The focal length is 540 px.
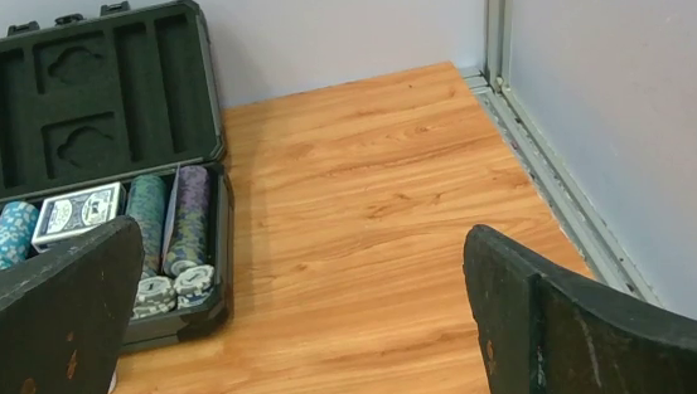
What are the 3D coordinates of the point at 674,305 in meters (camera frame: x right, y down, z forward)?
(0.287, 0.095, 0.494)

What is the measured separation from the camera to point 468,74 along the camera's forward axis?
805 millimetres

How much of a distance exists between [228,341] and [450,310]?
8.00 inches

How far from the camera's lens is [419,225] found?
572 mm

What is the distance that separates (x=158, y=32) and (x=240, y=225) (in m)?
0.265

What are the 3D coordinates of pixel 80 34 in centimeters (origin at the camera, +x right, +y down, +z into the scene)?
(-33.4, -20.2, 64.3)

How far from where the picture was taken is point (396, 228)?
1.882ft

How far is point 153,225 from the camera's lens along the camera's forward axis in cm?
54.8

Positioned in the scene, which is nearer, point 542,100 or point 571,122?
point 571,122

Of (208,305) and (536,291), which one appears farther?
(208,305)

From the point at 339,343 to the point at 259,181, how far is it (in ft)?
0.817

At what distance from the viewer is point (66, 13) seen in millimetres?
671

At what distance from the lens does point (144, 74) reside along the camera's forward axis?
2.122 ft

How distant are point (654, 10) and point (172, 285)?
479 mm

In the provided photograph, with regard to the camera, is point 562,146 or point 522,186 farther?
point 562,146

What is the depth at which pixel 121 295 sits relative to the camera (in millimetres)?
135

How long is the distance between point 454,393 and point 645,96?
300mm

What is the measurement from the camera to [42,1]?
0.656 metres

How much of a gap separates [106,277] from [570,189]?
586mm

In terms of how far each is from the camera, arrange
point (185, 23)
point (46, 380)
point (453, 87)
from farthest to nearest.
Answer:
point (453, 87), point (185, 23), point (46, 380)

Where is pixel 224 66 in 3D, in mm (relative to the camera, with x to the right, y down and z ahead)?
(-176, -187, 754)

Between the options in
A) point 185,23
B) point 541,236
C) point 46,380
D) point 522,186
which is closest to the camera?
point 46,380

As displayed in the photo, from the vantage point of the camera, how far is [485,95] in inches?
30.58
